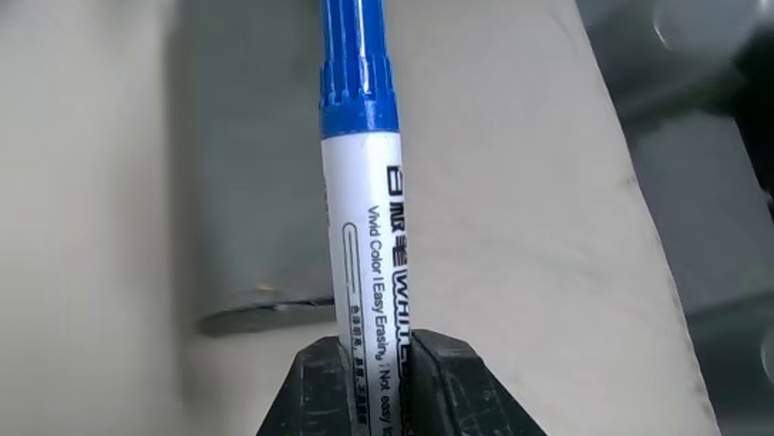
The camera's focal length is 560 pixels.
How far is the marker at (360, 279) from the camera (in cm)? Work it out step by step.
Real size ≈ 1.2 cm
Edges: (334, 282), (405, 276)
Size in the image = √((405 - 334)² + (282 - 276)²) = 71 px
Distance = focal length × real size / size in the image = 560 × 1.2 / 71 = 9.5 cm
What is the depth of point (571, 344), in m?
0.184
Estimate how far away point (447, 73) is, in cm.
21.0
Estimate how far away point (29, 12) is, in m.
0.229
